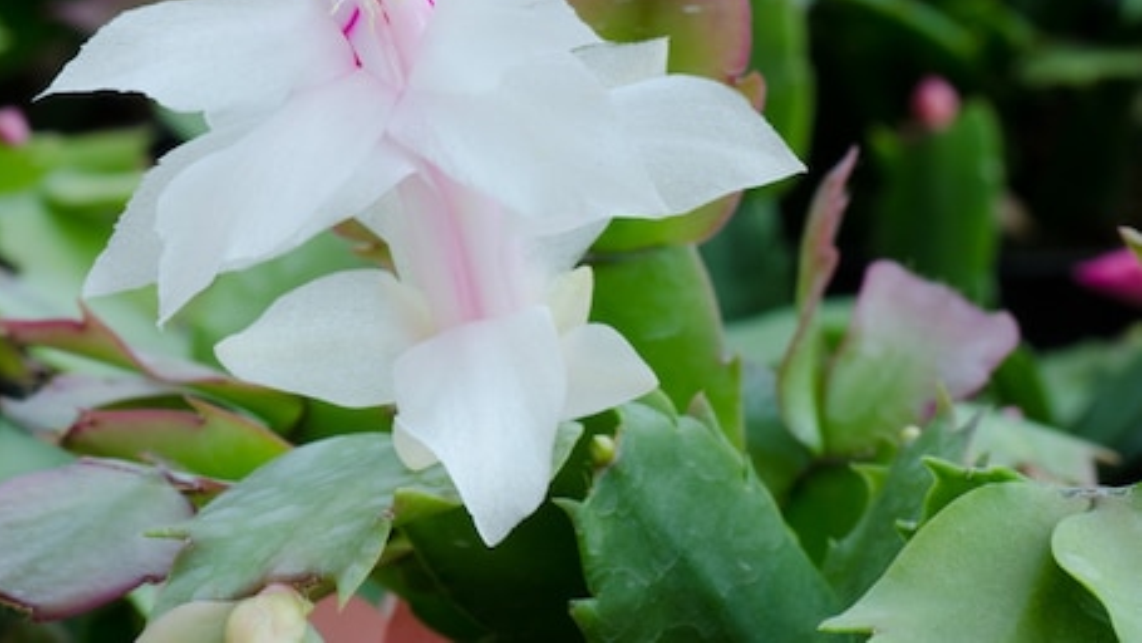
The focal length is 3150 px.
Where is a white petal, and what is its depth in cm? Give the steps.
Location: (214, 48)
Opposite edges: (64, 66), (340, 36)
Apparent size = sqrt((340 - 64)**2 + (66 - 36)**2) = 278 px
True size ~ 1.9 cm
Depth = focal length * true size / apparent size = 3150 * 1.9 / 278 = 21.5 cm
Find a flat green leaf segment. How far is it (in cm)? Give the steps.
Location: (299, 521)
Opposite edges: (161, 591), (435, 468)
Apparent size = sqrt((435 - 161)**2 + (591 - 468)**2) = 300 px
True size ~ 2.1 cm
Depth = focal length * true size / apparent size = 3150 * 2.1 / 300 = 22.1 cm
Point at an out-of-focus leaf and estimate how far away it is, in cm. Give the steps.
Location: (809, 305)
Opposite edges: (794, 435), (852, 149)
Apparent size = sqrt((852 - 794)**2 + (435 - 149)**2) = 292 px
True size ~ 2.4 cm
Depth = focal length * true size / apparent size = 3150 * 2.4 / 292 = 25.9 cm
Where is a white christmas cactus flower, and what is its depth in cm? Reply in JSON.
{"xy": [365, 18], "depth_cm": 21.8}
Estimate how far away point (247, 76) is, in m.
0.22
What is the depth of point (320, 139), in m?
0.21
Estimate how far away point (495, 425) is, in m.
0.21
